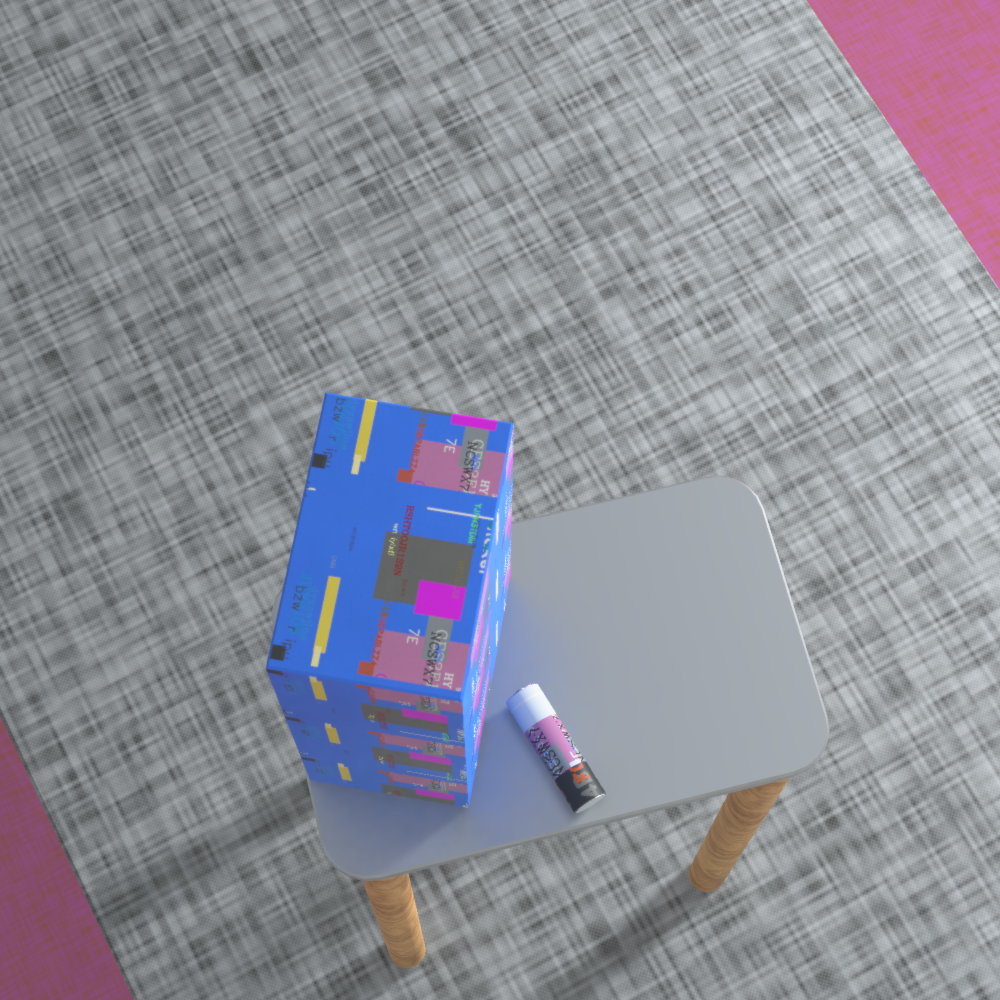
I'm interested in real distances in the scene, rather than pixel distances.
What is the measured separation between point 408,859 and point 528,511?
1.308 feet

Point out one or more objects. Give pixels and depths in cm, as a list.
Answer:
- box [395, 597]: 67.0 cm

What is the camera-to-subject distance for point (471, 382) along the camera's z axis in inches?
47.79

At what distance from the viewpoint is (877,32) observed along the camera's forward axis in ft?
7.104

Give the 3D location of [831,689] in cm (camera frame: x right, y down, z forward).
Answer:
(17.8, 10.1, 115.7)

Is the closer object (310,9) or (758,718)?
(758,718)

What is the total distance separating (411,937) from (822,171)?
20.43 inches

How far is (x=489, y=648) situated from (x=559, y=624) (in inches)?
2.94

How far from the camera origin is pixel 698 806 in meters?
1.136

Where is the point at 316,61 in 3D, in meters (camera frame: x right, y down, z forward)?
(-0.109, -0.260, 1.280)

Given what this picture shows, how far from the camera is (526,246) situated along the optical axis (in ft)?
4.073

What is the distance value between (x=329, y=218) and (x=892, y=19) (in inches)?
43.09

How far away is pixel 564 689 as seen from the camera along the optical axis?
837 mm

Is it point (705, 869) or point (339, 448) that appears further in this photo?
point (705, 869)

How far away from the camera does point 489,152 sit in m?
1.261

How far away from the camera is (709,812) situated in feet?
3.724

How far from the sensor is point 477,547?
67.5cm

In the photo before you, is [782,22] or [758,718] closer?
[758,718]
